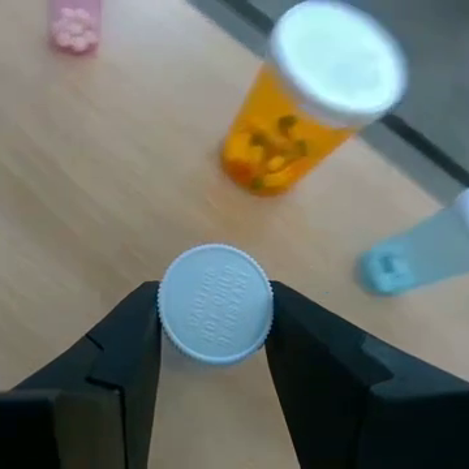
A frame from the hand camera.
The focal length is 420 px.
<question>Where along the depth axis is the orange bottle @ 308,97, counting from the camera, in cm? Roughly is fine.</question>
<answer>12 cm.</answer>
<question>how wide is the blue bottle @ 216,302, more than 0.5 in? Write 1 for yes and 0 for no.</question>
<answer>1</answer>
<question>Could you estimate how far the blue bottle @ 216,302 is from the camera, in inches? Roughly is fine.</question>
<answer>4 in.</answer>
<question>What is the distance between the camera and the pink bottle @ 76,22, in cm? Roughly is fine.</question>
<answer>19 cm.</answer>
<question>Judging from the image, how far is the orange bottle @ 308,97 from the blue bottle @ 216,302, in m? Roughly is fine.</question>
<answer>0.07 m.</answer>
